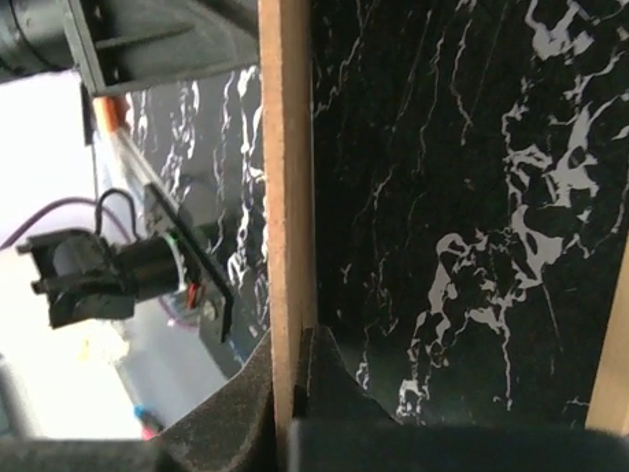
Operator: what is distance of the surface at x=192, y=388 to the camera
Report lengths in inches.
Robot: Depth: 28.9 inches.
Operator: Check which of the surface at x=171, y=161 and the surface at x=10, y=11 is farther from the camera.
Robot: the surface at x=171, y=161
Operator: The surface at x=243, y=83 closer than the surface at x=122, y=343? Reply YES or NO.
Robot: YES
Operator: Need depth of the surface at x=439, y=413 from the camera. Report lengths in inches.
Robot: Depth: 13.1 inches.
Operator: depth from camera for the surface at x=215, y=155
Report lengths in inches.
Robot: 19.8 inches or so.
